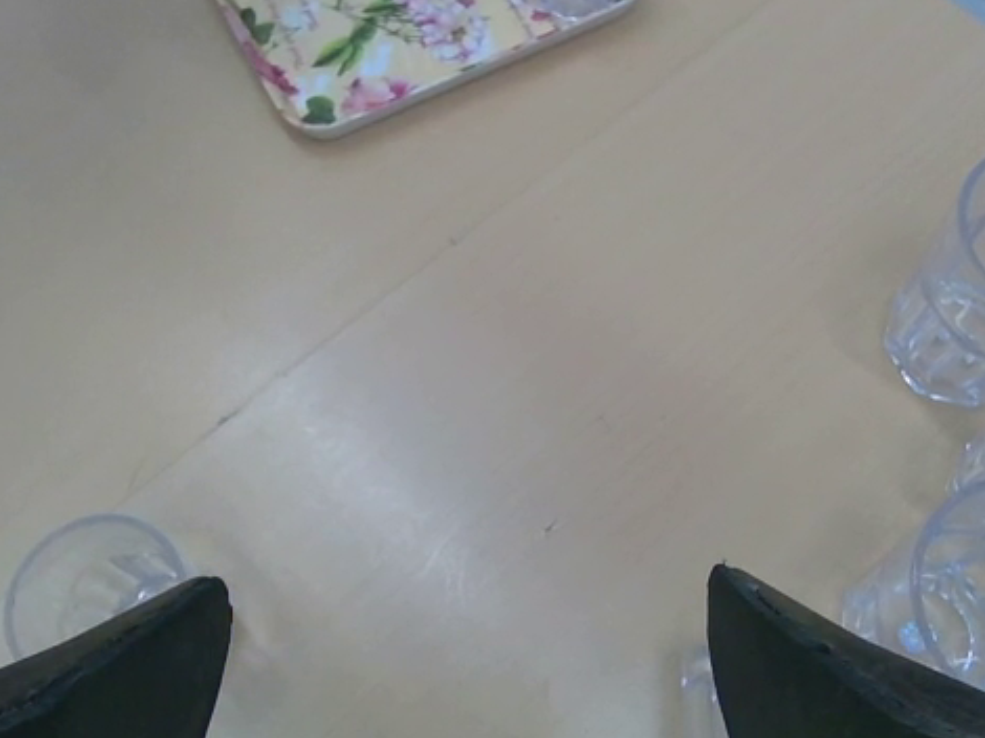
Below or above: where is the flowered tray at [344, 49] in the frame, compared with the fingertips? The flowered tray at [344, 49] appears above the fingertips in the frame.
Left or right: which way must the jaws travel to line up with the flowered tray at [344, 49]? Confirmed: left.
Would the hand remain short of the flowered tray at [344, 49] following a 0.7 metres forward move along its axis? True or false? False
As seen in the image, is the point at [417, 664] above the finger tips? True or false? False.
